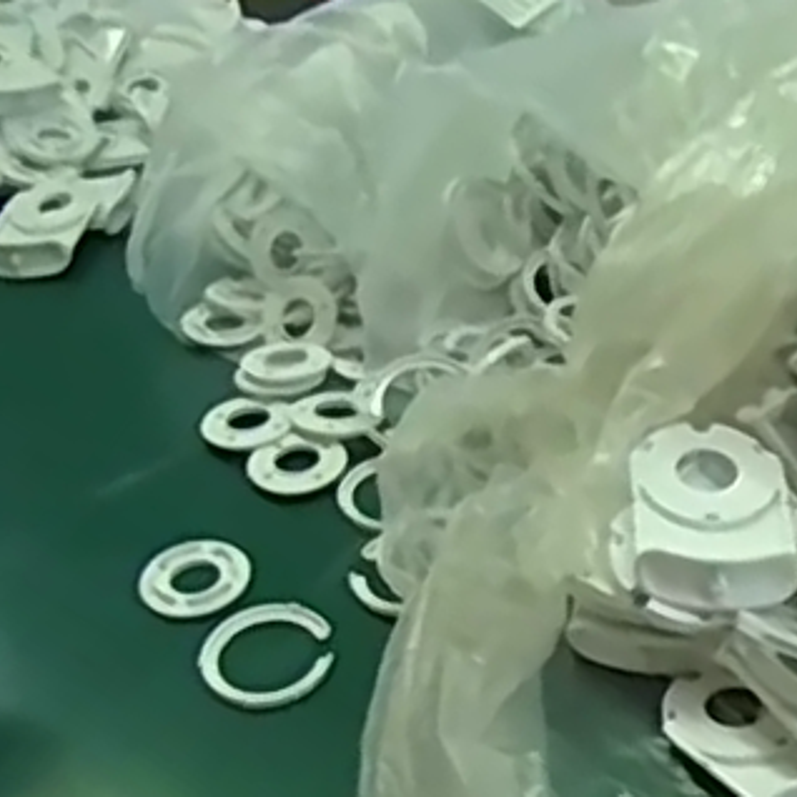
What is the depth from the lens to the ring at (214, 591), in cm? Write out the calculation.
Edges: (139, 597), (250, 560)
Physical span across the line of sight ≈ 4.9 cm
Apparent span = √((250 − 139)² + (597 − 560)²) = 117 px
Focal length ≈ 1400 px
Distance = focal length × physical span ÷ apparent span = 1400 × 4.9 ÷ 117 = 58.6 cm
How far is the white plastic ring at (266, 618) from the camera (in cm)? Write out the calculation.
Edges: (196, 656), (335, 656)
Physical span across the line of sight ≈ 5.5 cm
Apparent span = 335 − 196 = 139 px
Distance = focal length × physical span ÷ apparent span = 1400 × 5.5 ÷ 139 = 55.4 cm
